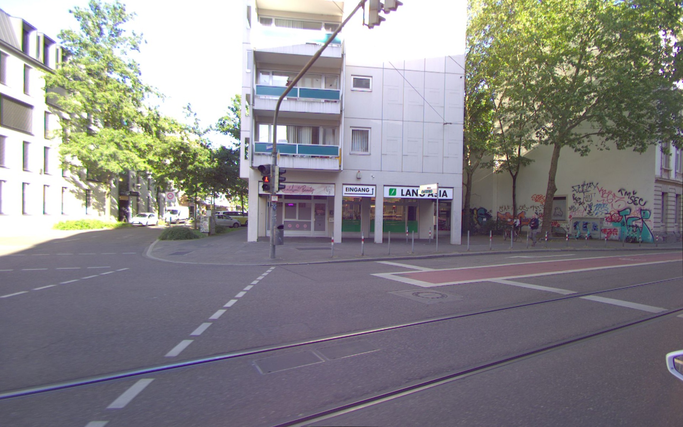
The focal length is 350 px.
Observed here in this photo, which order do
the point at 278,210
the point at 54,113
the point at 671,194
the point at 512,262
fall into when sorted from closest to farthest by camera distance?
1. the point at 512,262
2. the point at 278,210
3. the point at 671,194
4. the point at 54,113

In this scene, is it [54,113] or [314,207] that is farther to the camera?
[54,113]

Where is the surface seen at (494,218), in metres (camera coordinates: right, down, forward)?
(13.23, 0.17, 30.72)

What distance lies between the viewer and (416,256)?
47.0ft

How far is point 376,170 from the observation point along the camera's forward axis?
772 inches

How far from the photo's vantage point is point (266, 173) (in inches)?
490

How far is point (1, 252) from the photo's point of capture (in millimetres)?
12889

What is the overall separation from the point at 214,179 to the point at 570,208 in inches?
1155

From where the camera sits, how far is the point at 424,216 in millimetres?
24418

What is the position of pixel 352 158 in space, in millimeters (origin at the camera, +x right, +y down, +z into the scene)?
(473, -3061, 19444)

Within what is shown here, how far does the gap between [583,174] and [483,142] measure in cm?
816

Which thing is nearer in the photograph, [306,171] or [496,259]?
[496,259]

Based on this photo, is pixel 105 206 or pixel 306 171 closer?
pixel 306 171

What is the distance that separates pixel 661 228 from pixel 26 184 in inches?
1981

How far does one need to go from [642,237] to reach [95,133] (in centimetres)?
4784

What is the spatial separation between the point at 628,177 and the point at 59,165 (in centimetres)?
4609

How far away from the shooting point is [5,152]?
89.1 ft

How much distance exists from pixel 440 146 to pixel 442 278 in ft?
42.4

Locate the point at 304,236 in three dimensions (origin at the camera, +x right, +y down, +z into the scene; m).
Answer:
(-2.60, 1.31, 23.16)

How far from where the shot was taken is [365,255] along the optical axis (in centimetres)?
1352

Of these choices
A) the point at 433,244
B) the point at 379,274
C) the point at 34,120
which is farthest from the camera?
the point at 34,120

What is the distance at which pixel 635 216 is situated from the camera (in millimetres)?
25115

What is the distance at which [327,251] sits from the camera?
14625mm
